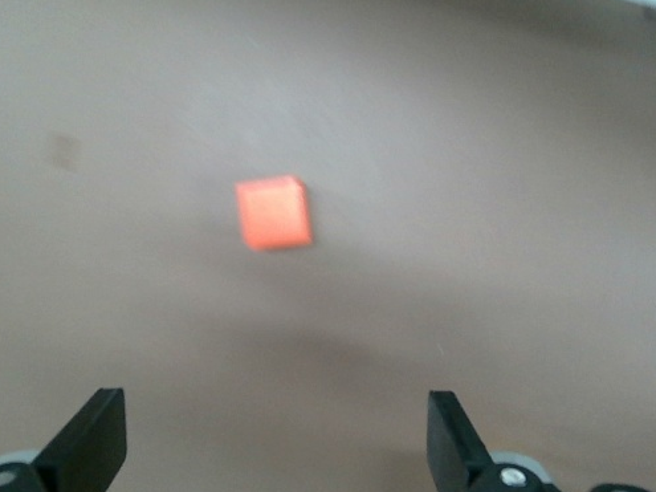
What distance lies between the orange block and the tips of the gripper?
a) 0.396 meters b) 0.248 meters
b)
